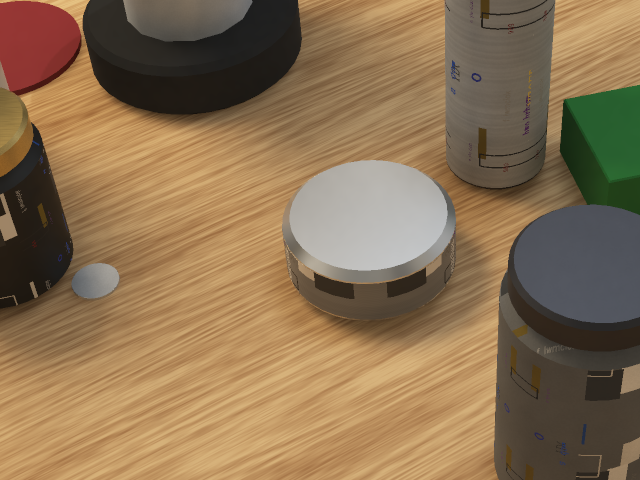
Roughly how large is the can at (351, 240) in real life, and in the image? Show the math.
Actual span: about 8.2 cm
Edge pixels: (284, 240), (455, 240)
Span in pixels = 455 - 284 = 171 px
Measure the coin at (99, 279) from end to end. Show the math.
Actual span: about 2.4 cm
Edge pixels: (72, 289), (118, 274)
Span in pixels = sqrt((118 - 72)^2 + (289 - 274)^2) = 48 px
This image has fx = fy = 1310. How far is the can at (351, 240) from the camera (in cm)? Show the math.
Depth = focal length * actual span / span in pixels = 1310 * 8.2 / 171 = 62.8 cm
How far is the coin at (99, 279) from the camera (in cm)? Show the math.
Depth = focal length * actual span / span in pixels = 1310 * 2.4 / 48 = 65.5 cm
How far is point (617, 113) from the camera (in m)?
0.669
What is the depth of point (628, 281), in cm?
46.5
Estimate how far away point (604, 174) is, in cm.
63.9
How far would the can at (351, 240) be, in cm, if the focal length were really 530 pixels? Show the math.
Depth = focal length * actual span / span in pixels = 530 * 8.2 / 171 = 25.4 cm
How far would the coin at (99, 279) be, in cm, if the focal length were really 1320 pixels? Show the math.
Depth = focal length * actual span / span in pixels = 1320 * 2.4 / 48 = 66.0 cm
